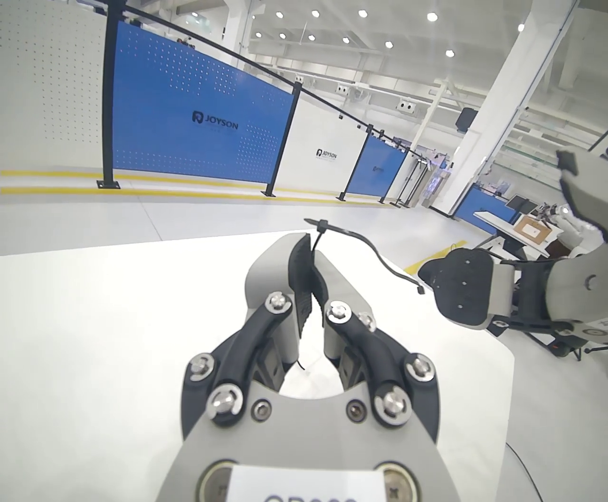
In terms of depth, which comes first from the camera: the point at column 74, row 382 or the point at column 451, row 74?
point at column 74, row 382
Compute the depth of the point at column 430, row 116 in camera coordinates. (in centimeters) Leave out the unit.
456
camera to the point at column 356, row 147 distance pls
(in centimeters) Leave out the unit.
320
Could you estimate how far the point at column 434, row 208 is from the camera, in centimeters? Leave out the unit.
496
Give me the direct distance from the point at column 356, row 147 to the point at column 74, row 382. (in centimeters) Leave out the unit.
351
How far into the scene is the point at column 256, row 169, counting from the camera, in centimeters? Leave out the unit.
236
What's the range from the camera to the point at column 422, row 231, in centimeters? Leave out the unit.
397
